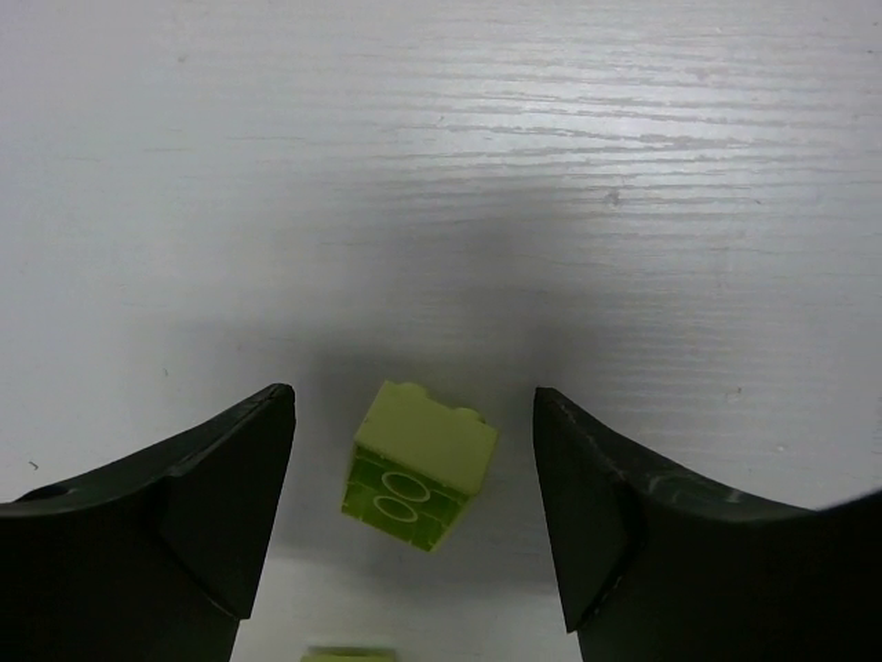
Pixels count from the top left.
estimated width of the lime-green brick at (421, 458): 0.031 m
